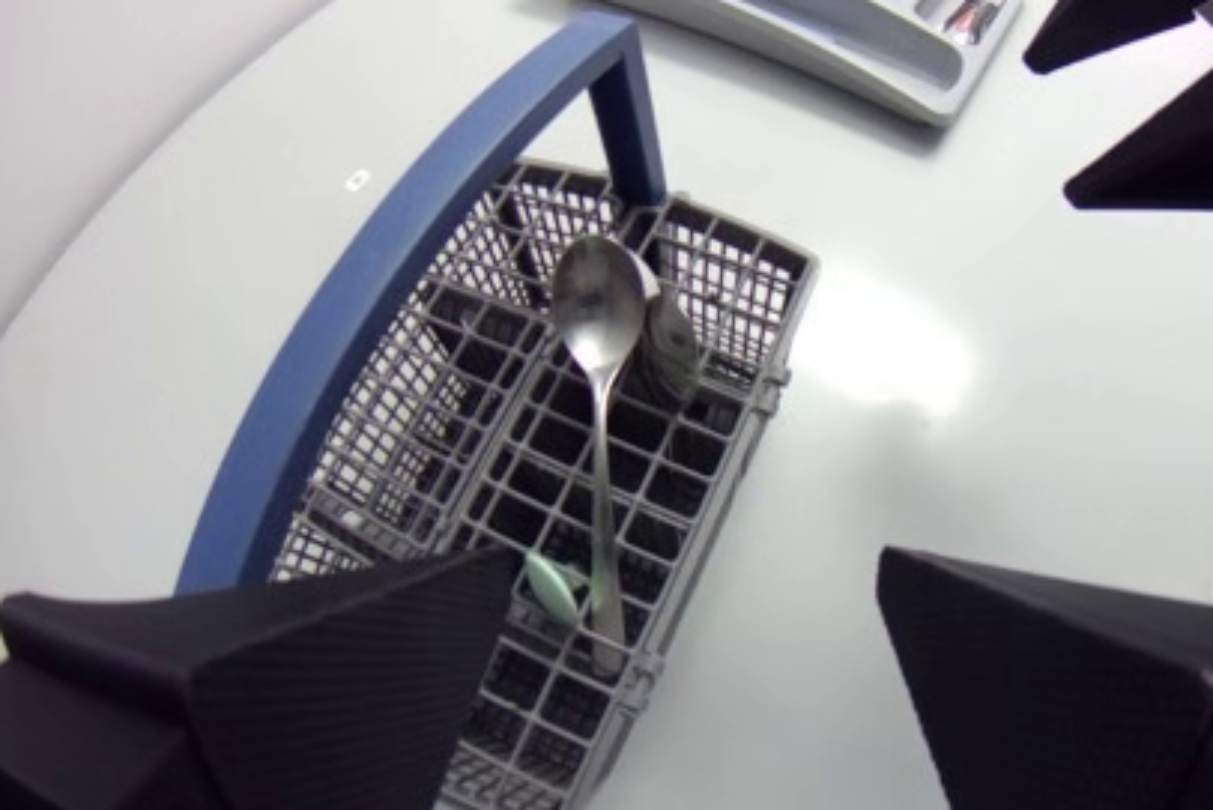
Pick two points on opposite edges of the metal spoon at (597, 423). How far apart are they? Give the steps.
Actual size: about 12.8 cm
Endpoints: (597, 237), (597, 671)
Size in the image = 671 - 237 = 434 px
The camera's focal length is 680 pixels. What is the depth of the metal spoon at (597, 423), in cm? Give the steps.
Distance = focal length * actual size / size in the image = 680 * 12.8 / 434 = 20.1 cm
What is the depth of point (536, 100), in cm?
14.3
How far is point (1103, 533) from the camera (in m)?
0.31
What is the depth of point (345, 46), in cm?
48.9
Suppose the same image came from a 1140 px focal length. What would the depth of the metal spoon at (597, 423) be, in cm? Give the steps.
Distance = focal length * actual size / size in the image = 1140 * 12.8 / 434 = 33.6 cm
